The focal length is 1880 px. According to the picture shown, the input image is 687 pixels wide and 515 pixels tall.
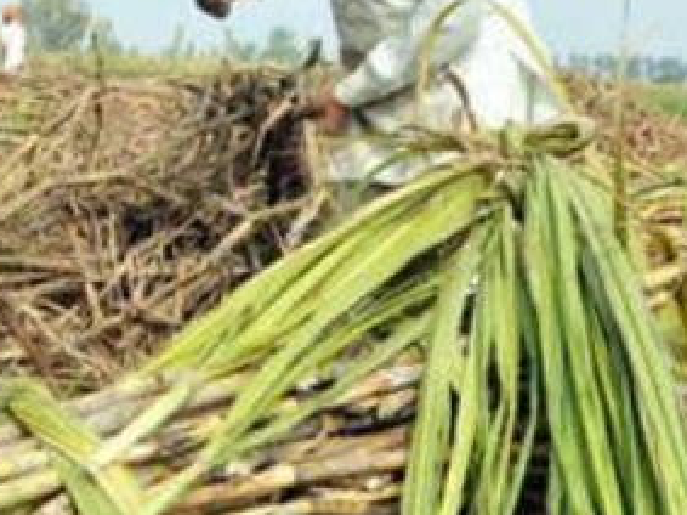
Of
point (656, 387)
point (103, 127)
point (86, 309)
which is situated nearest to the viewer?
point (656, 387)

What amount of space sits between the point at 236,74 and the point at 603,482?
1343mm

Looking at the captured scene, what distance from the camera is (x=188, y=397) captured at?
5.51 feet

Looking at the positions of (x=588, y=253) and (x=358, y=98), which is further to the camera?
(x=358, y=98)

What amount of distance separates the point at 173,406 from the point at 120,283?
2.81 ft

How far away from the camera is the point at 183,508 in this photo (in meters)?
1.64

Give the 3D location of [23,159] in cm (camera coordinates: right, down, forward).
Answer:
(-47, -14, 273)

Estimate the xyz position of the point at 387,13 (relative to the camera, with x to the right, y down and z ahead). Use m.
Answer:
(0.09, -0.52, 3.98)

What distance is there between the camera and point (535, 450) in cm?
178

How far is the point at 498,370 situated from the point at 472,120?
0.31 metres

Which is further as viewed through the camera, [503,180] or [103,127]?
[103,127]

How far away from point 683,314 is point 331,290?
37cm

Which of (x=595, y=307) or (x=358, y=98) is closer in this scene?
(x=595, y=307)

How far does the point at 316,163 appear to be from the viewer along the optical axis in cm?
248

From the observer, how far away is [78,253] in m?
2.55

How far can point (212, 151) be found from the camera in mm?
2746

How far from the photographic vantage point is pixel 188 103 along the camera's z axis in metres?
2.95

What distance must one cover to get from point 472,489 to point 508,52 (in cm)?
221

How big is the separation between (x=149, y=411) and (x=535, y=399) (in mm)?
358

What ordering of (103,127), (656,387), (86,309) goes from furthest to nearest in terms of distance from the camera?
(103,127), (86,309), (656,387)

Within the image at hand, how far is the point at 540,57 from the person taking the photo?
2.03 m

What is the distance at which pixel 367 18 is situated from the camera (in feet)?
13.2

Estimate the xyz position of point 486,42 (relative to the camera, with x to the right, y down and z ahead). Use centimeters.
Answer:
(29, -44, 382)
